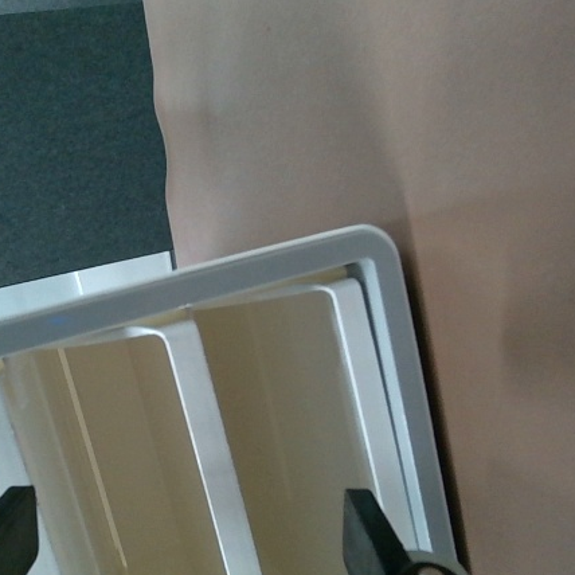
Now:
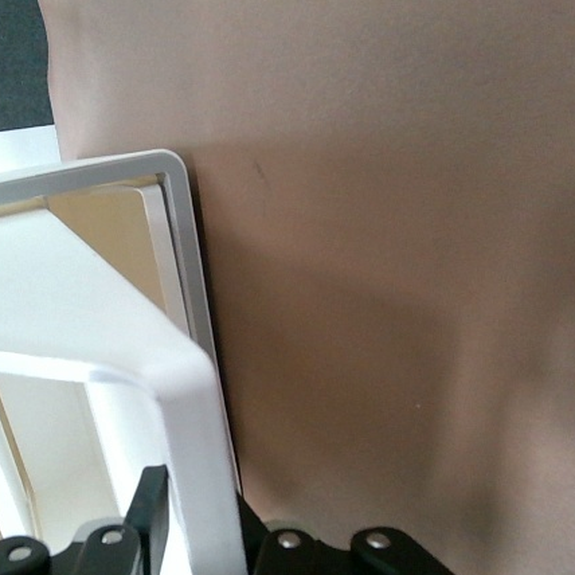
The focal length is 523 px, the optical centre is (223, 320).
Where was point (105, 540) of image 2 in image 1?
on the gripper
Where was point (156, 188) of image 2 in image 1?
[352, 283]
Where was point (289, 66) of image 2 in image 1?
out of view
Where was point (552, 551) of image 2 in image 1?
out of view
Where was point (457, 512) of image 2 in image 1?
out of view
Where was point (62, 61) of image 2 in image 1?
[184, 167]
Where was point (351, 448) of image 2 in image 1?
out of view
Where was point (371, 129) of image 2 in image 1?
out of view
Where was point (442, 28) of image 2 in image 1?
out of view
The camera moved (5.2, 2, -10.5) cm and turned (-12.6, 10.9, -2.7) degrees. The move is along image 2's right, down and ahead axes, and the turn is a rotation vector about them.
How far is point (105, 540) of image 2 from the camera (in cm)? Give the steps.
Same point in image 1: it moves with the camera, so can't triangulate
Depth by eye ≈ 11.7 cm
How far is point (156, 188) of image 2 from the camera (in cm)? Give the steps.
Same point in image 1: (352, 283)
Lens distortion: small
With the camera's turn undone = (352, 283) rotated by (12.6, -10.9, 2.7) degrees = (257, 170)
Parallax in x = 257 - 156 = 101 px
Pixels from centre = 257 - 223 = 34 px
Depth = (focal length × move right - pixels from centre × move ahead) / parallax = (523 × 5.2 - 34 × (-10.5)) / 101 = (2719.6 - (-357)) / 101 = 3076.6 / 101 = 30.5 cm
